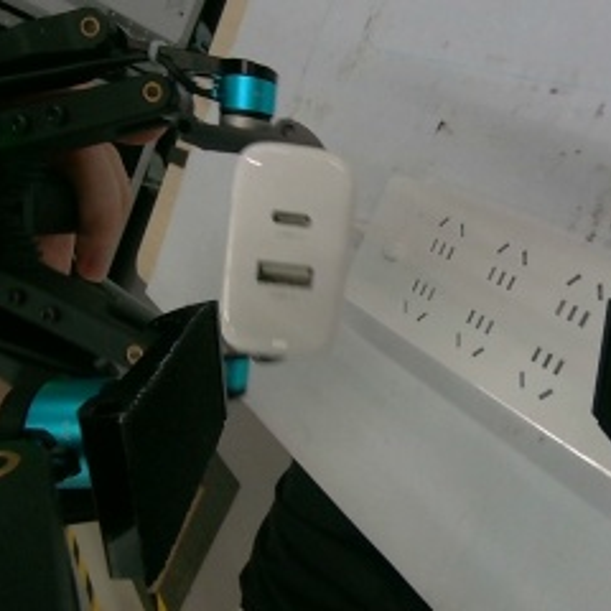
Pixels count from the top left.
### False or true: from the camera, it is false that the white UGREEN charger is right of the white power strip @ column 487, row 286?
true

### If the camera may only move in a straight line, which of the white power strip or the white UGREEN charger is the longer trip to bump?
the white power strip

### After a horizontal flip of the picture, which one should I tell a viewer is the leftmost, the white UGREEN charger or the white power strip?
the white power strip

